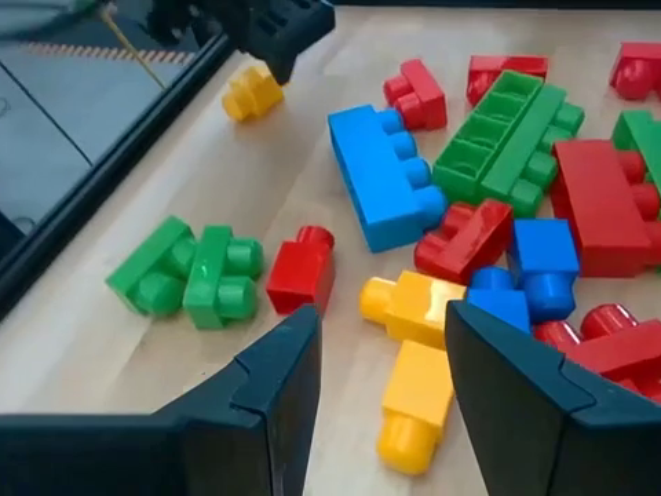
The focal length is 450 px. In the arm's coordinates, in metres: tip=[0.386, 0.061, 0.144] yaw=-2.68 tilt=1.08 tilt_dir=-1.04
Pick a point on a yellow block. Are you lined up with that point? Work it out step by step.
Yellow block: pixel (402, 303)
Going straight down, the gripper lands at: (398, 492)
Error right in the picture ≈ 0.011 m
Error up in the picture ≈ 0.086 m
Picture right, in the arm's axes = (cos(yaw), sin(yaw)) = (cos(-2.68), sin(-2.68)) = (-0.895, -0.445)
Picture up, in the arm's axes = (-sin(yaw), cos(yaw)) = (0.445, -0.895)
Move = error right × picture right + error up × picture up = 0.011 × (-0.895, -0.445) + 0.086 × (0.445, -0.895) = (0.028, -0.082) m
New position = tip + move = (0.386, 0.061) + (0.028, -0.082) = (0.414, -0.021) m
Distance to move = √(0.028² + (-0.082)²) = 0.087 m
Lined up (within 0.02 m)? 0.087 ≥ 0.02, so no
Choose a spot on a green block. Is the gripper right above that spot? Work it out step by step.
Green block: pixel (229, 261)
Going straight down, the gripper lands at: (398, 492)
Error right in the picture ≈ -0.100 m
Error up in the picture ≈ 0.132 m
Picture right, in the arm's axes = (cos(yaw), sin(yaw)) = (cos(-2.68), sin(-2.68)) = (-0.895, -0.445)
Picture up, in the arm's axes = (-sin(yaw), cos(yaw)) = (0.445, -0.895)
Move = error right × picture right + error up × picture up = -0.100 × (-0.895, -0.445) + 0.132 × (0.445, -0.895) = (0.148, -0.074) m
New position = tip + move = (0.386, 0.061) + (0.148, -0.074) = (0.534, -0.013) m
Distance to move = √(0.148² + (-0.074)²) = 0.165 m
Lined up (within 0.02 m)? 0.165 ≥ 0.02, so no
